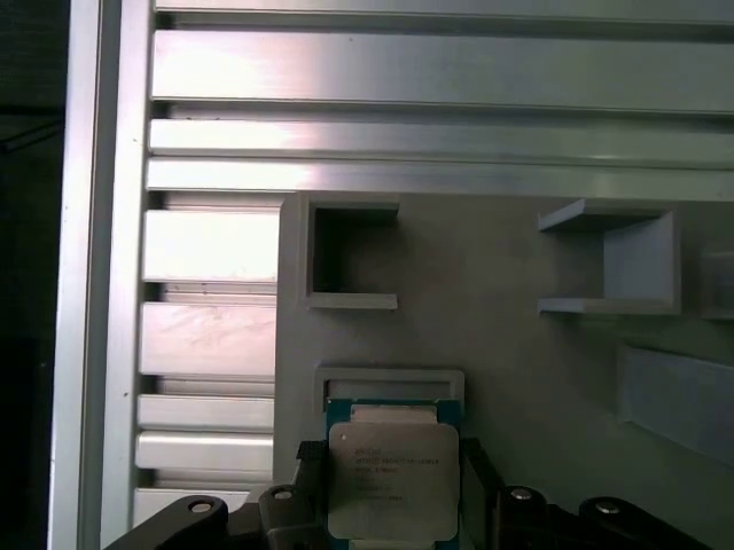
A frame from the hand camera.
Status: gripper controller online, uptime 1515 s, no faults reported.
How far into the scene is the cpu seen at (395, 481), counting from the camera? Approximately 0.146 metres
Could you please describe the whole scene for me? A black gripper at the bottom of the view is holding a computer processor with a silver metal lid and a blue-green edge, close to a raised frame on a grey plate. The plate also carries some open-sided bracket shapes and rests on a surface of silvery metal slats. The area along the left side is very dark.
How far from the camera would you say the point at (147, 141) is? Approximately 0.199 metres
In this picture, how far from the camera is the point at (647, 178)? Approximately 0.196 metres
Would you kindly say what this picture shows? It shows a gripper holding a computer processor over a grey plate with raised holders, set on a slatted metal surface.
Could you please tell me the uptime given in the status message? The uptime is 1515 s.
